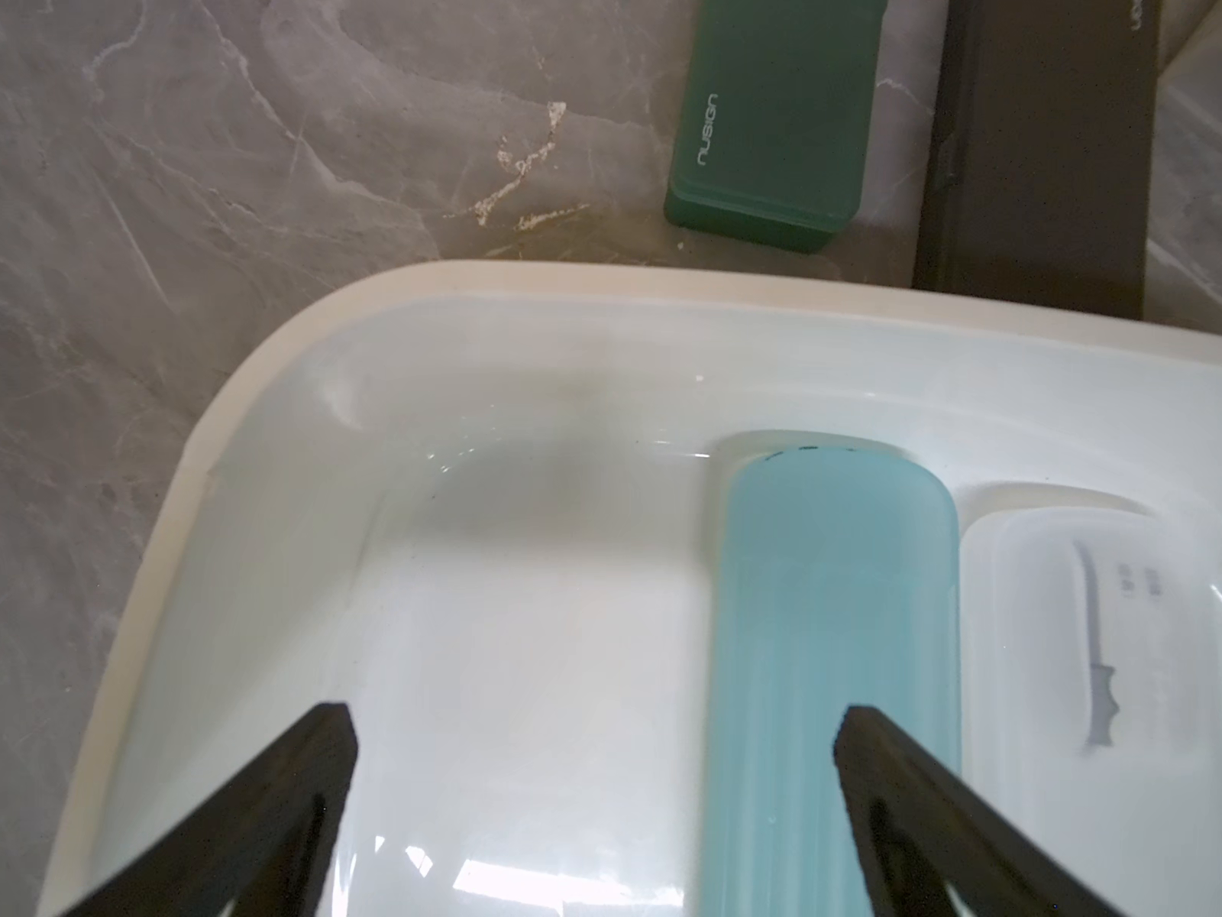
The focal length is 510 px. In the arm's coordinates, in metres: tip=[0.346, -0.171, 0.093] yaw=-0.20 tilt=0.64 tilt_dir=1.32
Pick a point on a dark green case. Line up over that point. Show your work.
Dark green case: pixel (783, 68)
Where the gripper would land: (579, 640)
Offset right in the image ~ 0.077 m
Offset up in the image ~ 0.195 m
Image right, in the arm's axes = (cos(yaw), sin(yaw)) = (cos(-0.20), sin(-0.20)) = (0.980, -0.199)
Image up, in the arm's axes = (-sin(yaw), cos(yaw)) = (0.199, 0.980)
Move = offset right * image right + offset up * image up = 0.077 * (0.980, -0.199) + 0.195 * (0.199, 0.980) = (0.114, 0.176) m
Goal = tip + move = (0.346, -0.171) + (0.114, 0.176) = (0.460, 0.005) m
Distance to move = sqrt(0.114**2 + 0.176**2) = 0.210 m
Lined up to begin with (within 0.02 m)? 0.210 >= 0.02, so no
